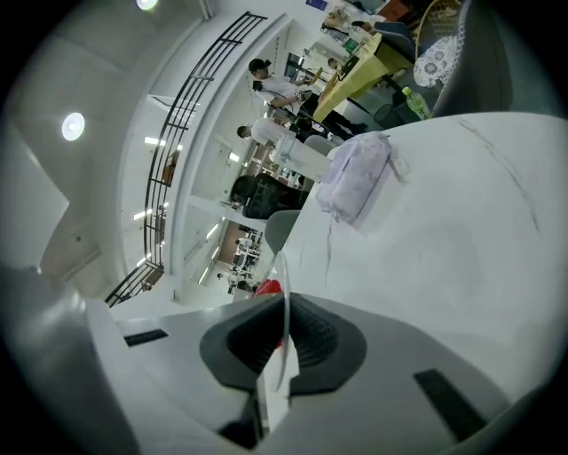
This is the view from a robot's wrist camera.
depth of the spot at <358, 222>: 22.7 cm
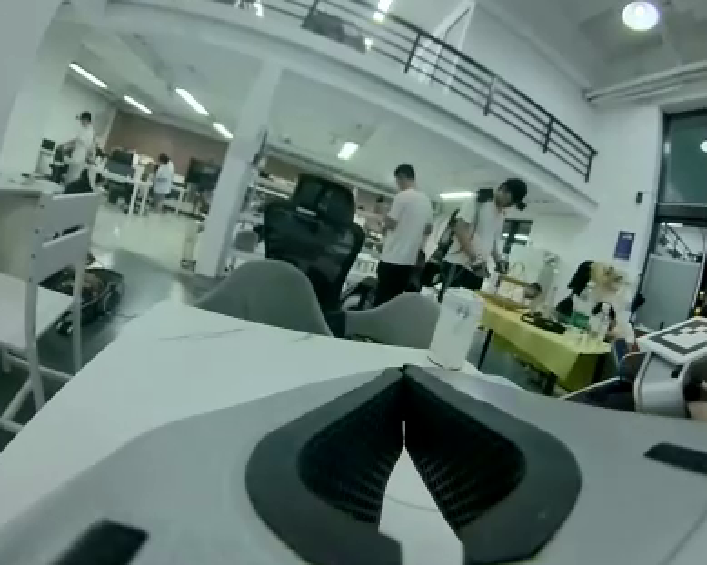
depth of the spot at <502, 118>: 311.4 cm
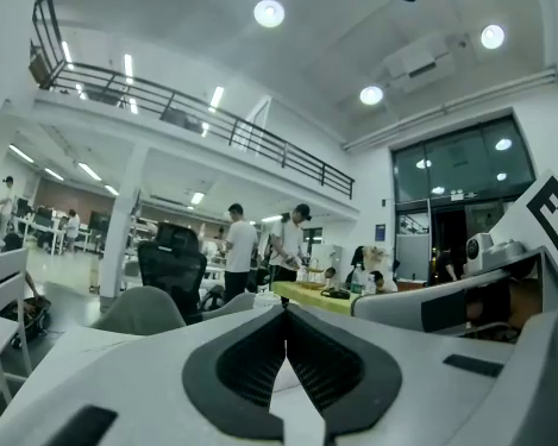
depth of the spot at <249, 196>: 427.9 cm
